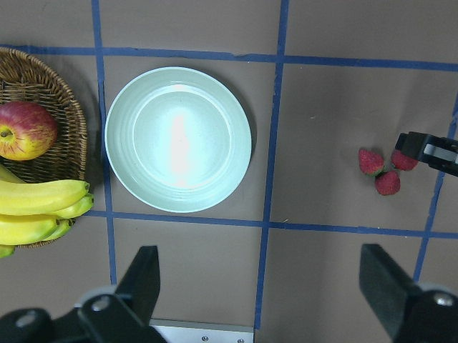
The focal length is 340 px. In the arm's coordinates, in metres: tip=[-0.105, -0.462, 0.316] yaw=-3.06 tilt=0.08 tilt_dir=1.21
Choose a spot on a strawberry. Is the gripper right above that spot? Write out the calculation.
Strawberry: pixel (371, 166)
Going straight down, the gripper lands at: (255, 135)
Error right in the image ≈ 0.152 m
Error up in the image ≈ -0.039 m
Image right, in the arm's axes = (cos(yaw), sin(yaw)) = (cos(-3.06), sin(-3.06)) = (-0.997, -0.082)
Image up, in the arm's axes = (-sin(yaw), cos(yaw)) = (0.082, -0.997)
Move = error right × image right + error up × image up = 0.152 × (-0.997, -0.082) + (-0.039) × (0.082, -0.997) = (-0.155, 0.026) m
Target = tip + move = (-0.105, -0.462) + (-0.155, 0.026) = (-0.260, -0.436) m
Distance to move = √((-0.155)² + 0.026²) = 0.157 m
Lined up (within 0.02 m)? 0.157 ≥ 0.02, so no
